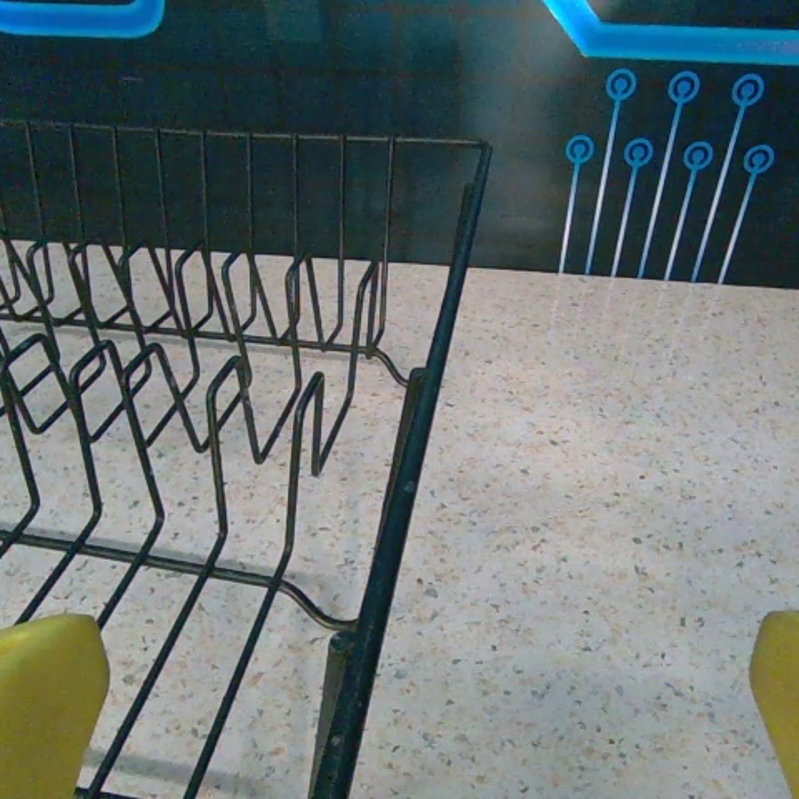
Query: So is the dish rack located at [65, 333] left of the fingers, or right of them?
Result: left
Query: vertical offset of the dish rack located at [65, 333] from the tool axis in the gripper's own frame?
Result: 6.2 centimetres down
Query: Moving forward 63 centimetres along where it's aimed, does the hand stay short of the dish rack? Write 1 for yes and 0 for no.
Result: 0
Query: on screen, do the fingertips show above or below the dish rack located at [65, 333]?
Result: below
